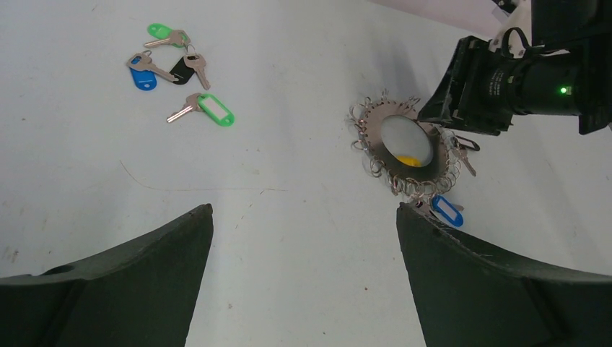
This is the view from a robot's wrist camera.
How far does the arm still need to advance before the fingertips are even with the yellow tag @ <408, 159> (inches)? 7.9 inches or so.
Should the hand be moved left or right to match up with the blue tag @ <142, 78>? left
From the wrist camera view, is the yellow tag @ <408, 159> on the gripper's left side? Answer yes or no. no
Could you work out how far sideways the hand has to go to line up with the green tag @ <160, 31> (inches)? About 7.1 inches to the left.
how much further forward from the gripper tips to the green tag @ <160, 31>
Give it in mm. The green tag @ <160, 31>: 297 millimeters.
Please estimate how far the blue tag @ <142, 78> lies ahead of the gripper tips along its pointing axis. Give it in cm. Looks like 21.8 centimeters.
